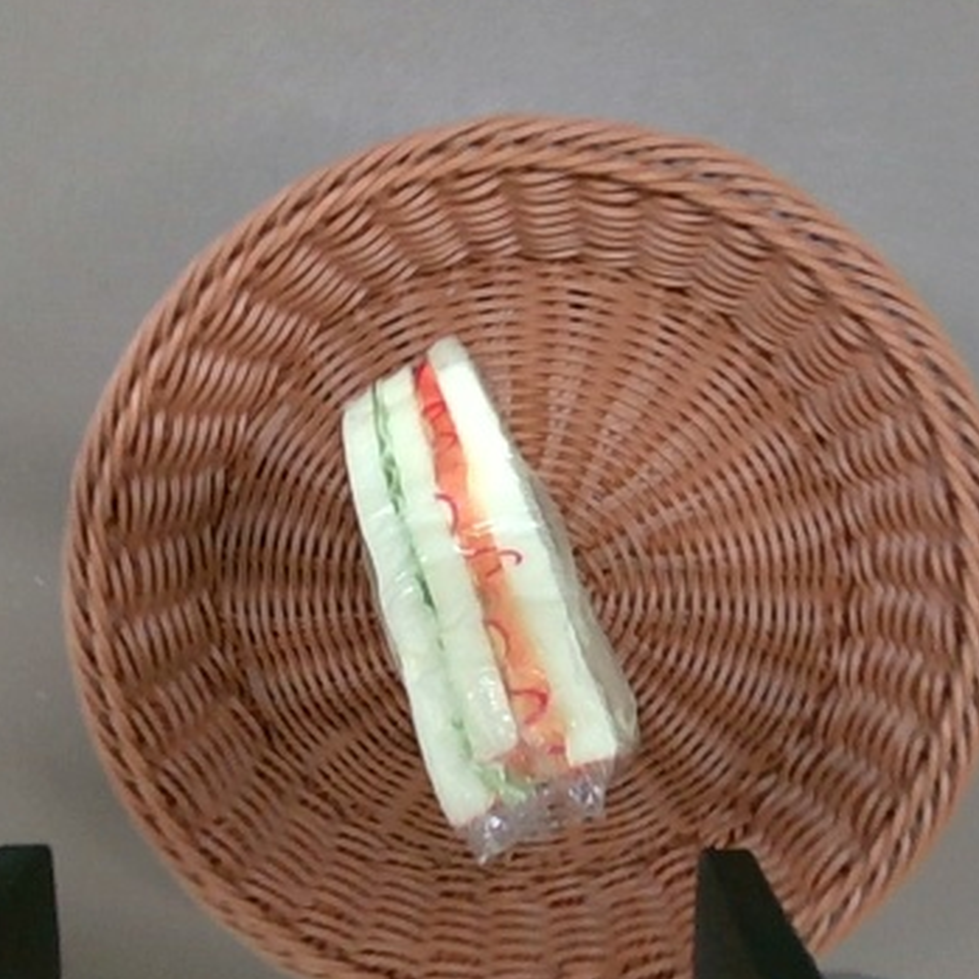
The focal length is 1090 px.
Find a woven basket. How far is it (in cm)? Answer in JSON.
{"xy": [747, 419], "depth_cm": 36.0}
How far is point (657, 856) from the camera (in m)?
0.385
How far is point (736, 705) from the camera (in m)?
0.375
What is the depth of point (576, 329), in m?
0.360
